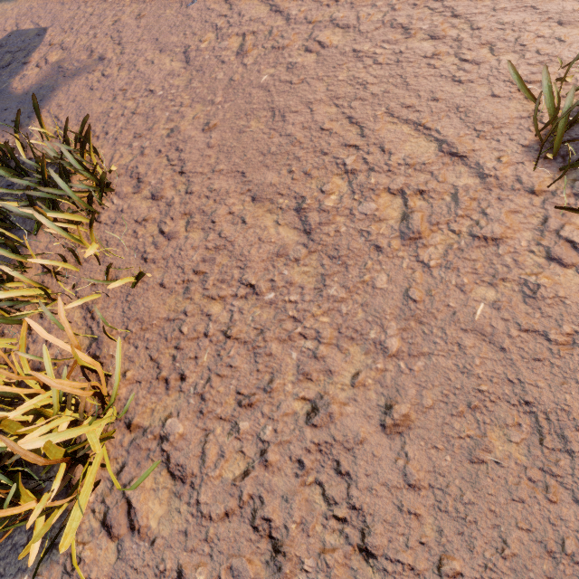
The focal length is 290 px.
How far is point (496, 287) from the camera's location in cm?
286

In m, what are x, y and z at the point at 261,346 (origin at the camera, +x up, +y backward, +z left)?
(-0.60, -3.09, 0.30)

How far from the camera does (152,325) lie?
346cm

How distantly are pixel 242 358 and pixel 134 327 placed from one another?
4.80ft

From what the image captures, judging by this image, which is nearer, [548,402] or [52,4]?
[548,402]

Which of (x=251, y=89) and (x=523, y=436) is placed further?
(x=251, y=89)

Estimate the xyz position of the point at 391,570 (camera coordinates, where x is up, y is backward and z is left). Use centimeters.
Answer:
(-221, -228, -80)

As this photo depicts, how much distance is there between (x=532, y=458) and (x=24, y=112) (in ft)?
33.7

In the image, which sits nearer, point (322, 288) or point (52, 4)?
point (322, 288)

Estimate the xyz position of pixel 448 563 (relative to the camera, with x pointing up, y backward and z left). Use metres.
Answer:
(-2.10, -2.22, -1.22)

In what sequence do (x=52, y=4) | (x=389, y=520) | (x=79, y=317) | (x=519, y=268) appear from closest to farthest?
1. (x=389, y=520)
2. (x=519, y=268)
3. (x=79, y=317)
4. (x=52, y=4)

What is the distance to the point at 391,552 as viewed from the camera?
231 centimetres

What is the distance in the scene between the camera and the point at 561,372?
2479 millimetres

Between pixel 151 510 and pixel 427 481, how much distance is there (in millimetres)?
2491

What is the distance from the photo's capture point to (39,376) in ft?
7.89

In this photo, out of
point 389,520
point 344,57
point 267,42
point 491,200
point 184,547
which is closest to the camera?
point 389,520

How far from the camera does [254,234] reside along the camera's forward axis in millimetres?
3721

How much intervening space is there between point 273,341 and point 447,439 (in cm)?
178

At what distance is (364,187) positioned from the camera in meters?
3.68

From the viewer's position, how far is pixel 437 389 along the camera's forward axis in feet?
8.56

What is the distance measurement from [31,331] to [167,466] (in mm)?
2700

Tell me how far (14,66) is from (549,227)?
39.2 feet

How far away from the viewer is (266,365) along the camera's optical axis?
2.99m
